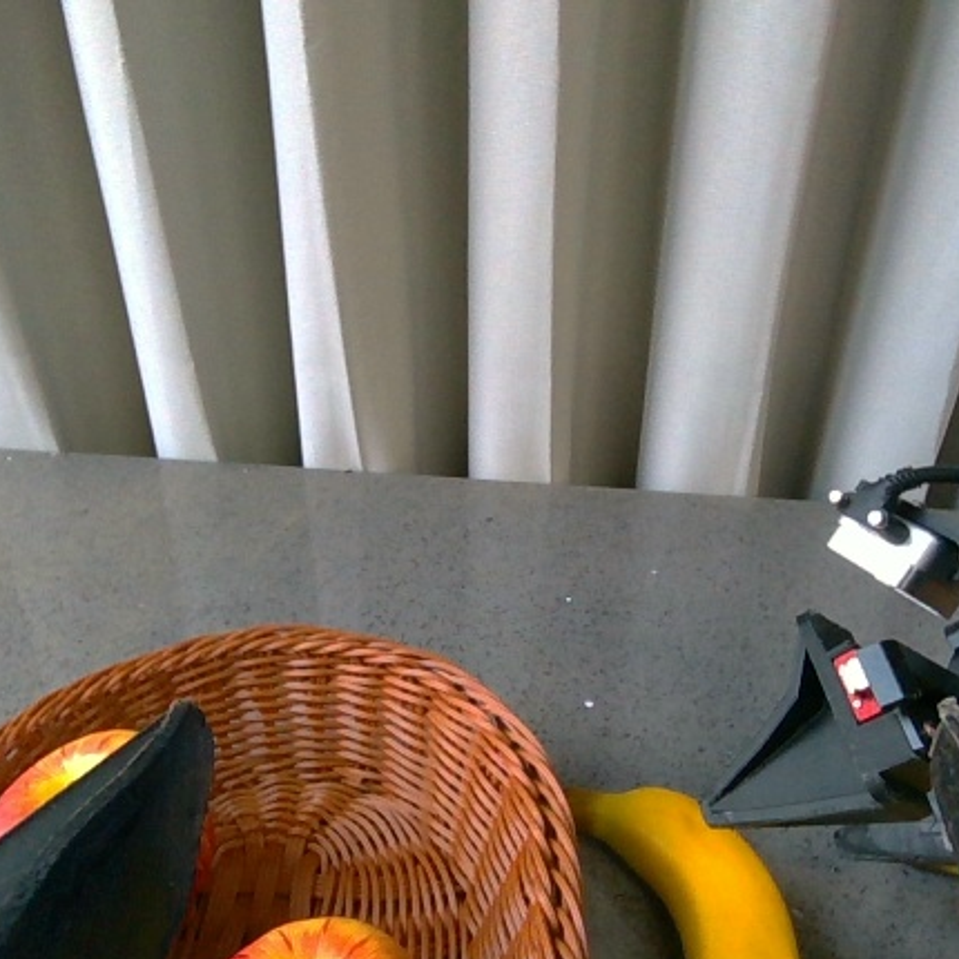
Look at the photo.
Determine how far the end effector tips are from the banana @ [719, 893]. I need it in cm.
26.2
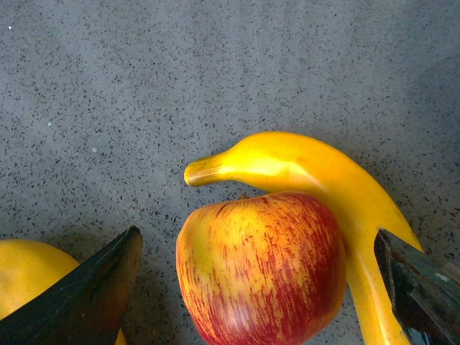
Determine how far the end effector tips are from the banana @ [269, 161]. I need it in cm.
6.8
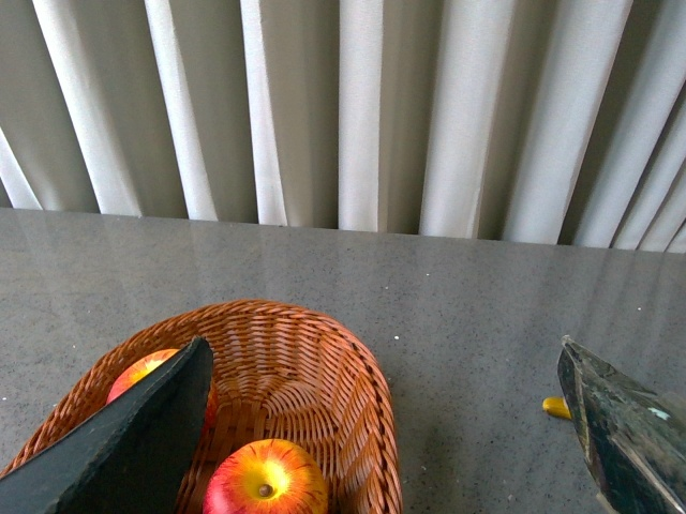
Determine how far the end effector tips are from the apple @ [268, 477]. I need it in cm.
18.6
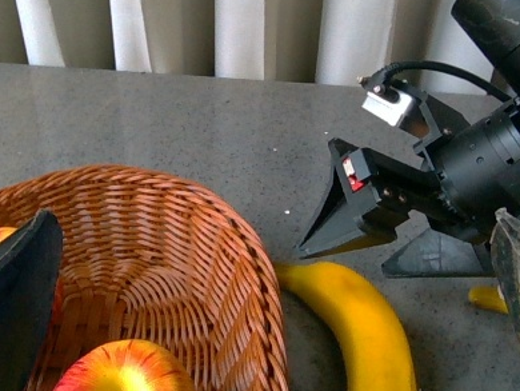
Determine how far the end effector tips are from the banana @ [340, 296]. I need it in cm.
27.3
